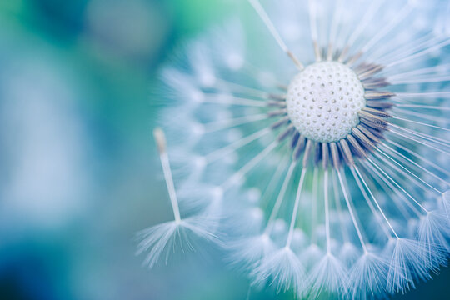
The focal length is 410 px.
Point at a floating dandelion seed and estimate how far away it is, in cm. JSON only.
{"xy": [175, 227], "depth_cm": 4.4}
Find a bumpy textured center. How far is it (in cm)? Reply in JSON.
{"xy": [325, 101], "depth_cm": 3.9}
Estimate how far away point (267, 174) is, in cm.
5.1
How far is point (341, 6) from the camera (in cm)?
4.5
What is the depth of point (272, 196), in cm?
5.1
